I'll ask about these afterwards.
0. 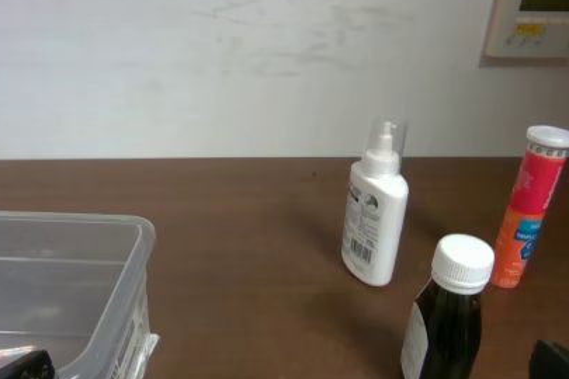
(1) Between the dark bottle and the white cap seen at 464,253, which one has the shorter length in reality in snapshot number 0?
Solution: The white cap
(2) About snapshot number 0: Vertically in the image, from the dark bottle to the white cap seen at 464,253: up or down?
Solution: Up
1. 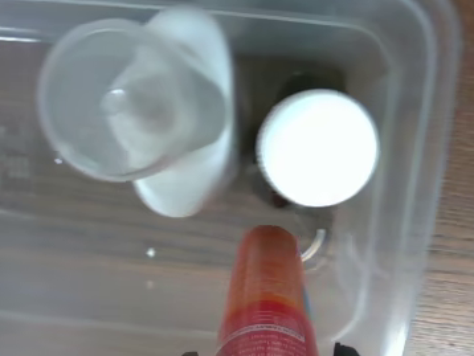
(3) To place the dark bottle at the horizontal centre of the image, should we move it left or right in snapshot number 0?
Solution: Left
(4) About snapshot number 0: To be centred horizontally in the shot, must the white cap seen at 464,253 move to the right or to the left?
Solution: Left
